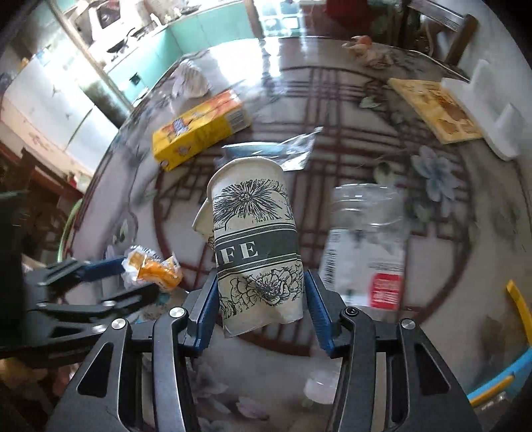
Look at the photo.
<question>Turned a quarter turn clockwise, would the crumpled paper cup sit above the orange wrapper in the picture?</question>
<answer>No</answer>
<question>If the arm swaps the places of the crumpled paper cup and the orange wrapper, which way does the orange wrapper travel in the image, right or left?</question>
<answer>Right</answer>
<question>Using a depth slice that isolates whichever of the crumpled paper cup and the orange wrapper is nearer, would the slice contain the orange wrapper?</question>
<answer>No</answer>
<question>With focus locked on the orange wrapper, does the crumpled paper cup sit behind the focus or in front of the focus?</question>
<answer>In front of the focus</answer>
